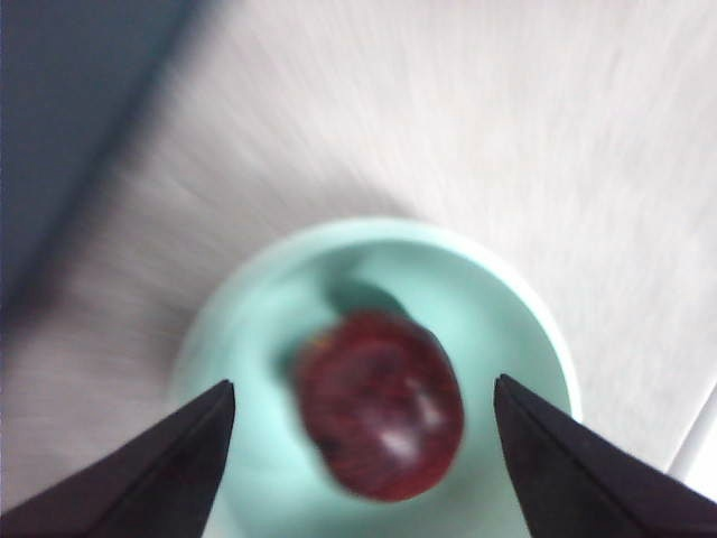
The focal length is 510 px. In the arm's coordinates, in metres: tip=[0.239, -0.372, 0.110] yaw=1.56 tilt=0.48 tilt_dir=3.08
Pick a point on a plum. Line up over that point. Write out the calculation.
Plum: at (380, 405)
Going straight down, the gripper lands at: (368, 381)
Error right in the picture ~ 0.003 m
Error up in the picture ~ -0.007 m
Picture right, in the arm's axes = (cos(yaw), sin(yaw)) = (cos(1.56), sin(1.56)) = (0.011, 1.000)
Picture up, in the arm's axes = (-sin(yaw), cos(yaw)) = (-1.000, 0.011)
Move = error right * picture right + error up * picture up = 0.003 * (0.011, 1.000) + (-0.007) * (-1.000, 0.011) = (0.007, 0.003) m
New position = tip + move = (0.239, -0.372) + (0.007, 0.003) = (0.246, -0.369) m
Distance to move = sqrt(0.007**2 + 0.003**2) = 0.008 m
Lined up to begin with (within 0.02 m)? 0.008 < 0.02, so yes
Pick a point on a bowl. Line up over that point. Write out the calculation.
Bowl: at (510, 304)
Going straight down, the gripper lands at: (368, 381)
Error right in the picture ~ 0.045 m
Error up in the picture ~ 0.022 m
Picture right, in the arm's axes = (cos(yaw), sin(yaw)) = (cos(1.56), sin(1.56)) = (0.011, 1.000)
Picture up, in the arm's axes = (-sin(yaw), cos(yaw)) = (-1.000, 0.011)
Move = error right * picture right + error up * picture up = 0.045 * (0.011, 1.000) + 0.022 * (-1.000, 0.011) = (-0.022, 0.045) m
New position = tip + move = (0.239, -0.372) + (-0.022, 0.045) = (0.217, -0.327) m
Distance to move = sqrt((-0.022)**2 + 0.045**2) = 0.050 m
Lined up to begin with (within 0.02 m)? 0.050 >= 0.02, so no
